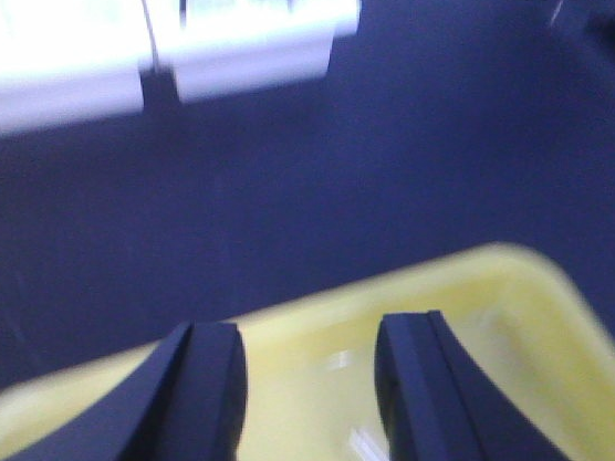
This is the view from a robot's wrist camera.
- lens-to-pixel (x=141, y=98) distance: 42.0 cm.
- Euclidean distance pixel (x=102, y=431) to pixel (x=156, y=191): 31.7 cm.
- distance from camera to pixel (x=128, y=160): 39.2 cm.
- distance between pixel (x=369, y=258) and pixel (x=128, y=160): 18.6 cm.
